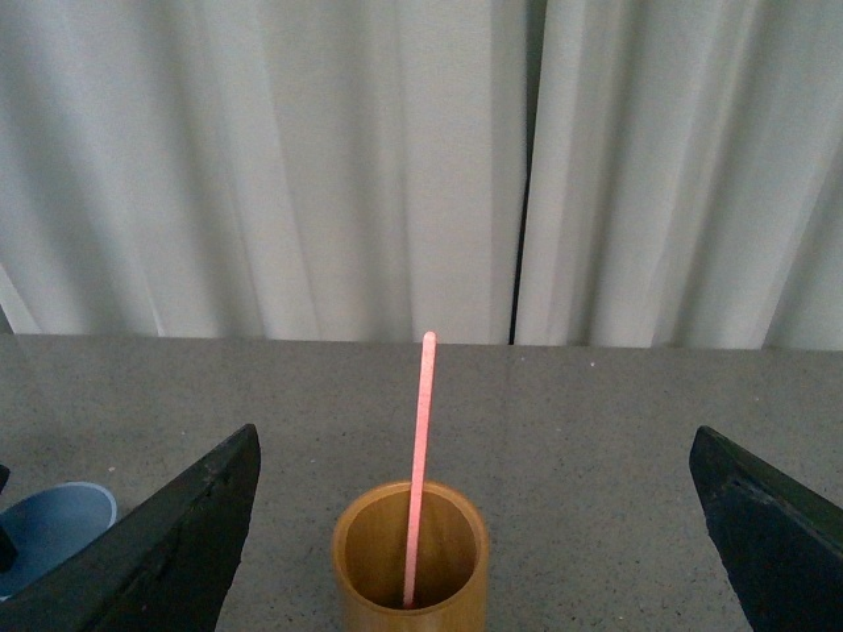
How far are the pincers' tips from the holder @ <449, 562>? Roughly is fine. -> Distance is 9 inches.
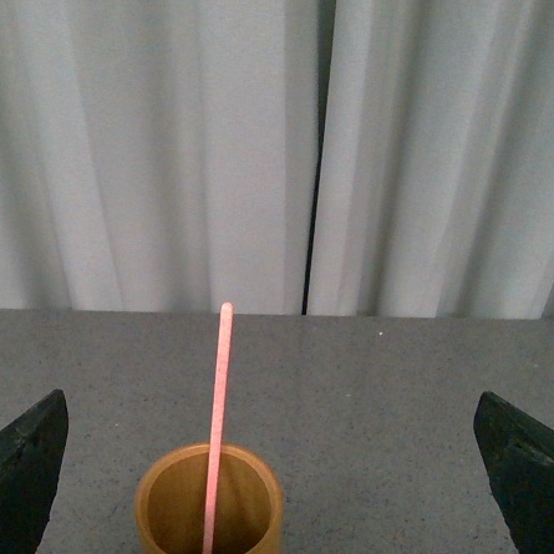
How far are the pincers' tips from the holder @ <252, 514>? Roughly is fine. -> Distance is 9 inches.
